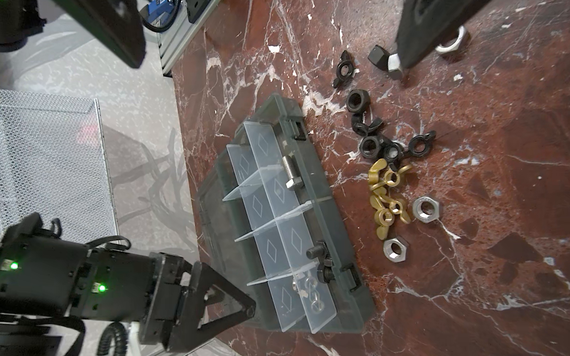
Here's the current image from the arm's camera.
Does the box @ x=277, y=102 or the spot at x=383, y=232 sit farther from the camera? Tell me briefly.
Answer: Farther: the box @ x=277, y=102
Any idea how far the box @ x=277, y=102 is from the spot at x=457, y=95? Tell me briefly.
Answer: About 7.7 inches apart.
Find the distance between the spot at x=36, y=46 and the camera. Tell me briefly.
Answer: Looks like 21.4 inches.
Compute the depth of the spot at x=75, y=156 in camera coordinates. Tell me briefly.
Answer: Maybe 21.2 inches.
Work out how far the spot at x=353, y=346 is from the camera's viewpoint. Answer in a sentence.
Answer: That's 13.4 inches.
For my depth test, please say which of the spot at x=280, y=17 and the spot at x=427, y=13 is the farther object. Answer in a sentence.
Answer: It's the spot at x=280, y=17.
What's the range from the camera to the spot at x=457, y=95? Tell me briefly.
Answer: Maybe 9.6 inches.
